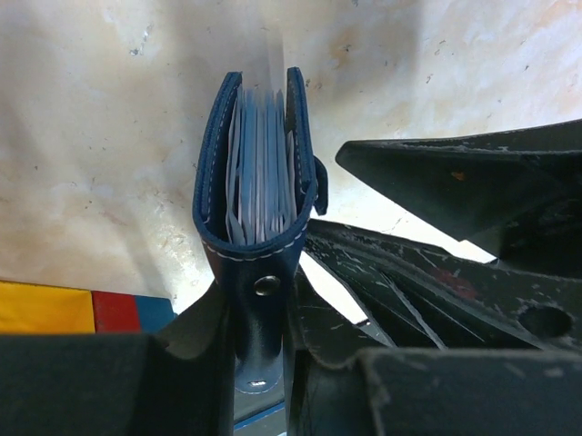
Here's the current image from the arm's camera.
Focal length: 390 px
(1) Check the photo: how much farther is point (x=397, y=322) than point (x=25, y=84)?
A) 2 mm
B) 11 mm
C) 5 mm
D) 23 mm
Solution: D
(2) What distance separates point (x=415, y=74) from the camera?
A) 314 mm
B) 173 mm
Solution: B
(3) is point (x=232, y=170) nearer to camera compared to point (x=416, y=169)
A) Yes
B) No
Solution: A
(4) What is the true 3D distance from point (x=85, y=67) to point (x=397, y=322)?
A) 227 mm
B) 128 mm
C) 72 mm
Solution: B
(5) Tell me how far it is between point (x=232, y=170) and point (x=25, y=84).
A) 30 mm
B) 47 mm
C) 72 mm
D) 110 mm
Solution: C
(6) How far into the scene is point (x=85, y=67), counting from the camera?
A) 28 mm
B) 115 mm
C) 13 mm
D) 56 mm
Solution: B
